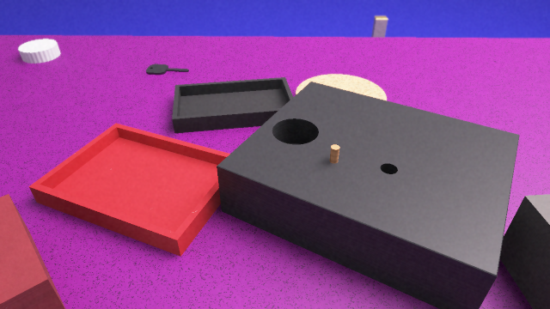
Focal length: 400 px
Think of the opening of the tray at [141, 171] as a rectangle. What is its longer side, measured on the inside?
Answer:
12.5 centimetres.
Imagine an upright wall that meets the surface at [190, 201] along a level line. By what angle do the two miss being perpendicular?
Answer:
0 deg.
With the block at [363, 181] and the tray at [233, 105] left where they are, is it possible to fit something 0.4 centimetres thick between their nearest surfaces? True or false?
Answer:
True.
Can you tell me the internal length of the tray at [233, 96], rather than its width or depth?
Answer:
11.5 centimetres.
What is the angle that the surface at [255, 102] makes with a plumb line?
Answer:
90 deg.
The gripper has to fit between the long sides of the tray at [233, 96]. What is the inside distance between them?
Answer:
6.3 centimetres.
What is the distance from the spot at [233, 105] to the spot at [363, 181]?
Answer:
20.6 centimetres.
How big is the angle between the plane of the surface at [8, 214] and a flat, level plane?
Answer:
0 deg.
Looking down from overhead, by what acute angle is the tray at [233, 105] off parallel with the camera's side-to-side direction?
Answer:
9 deg.
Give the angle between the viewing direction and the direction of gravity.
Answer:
53 deg.
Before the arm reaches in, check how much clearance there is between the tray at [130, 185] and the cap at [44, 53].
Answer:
23.4 centimetres.
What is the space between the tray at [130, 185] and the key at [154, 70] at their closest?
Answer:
13.8 centimetres.
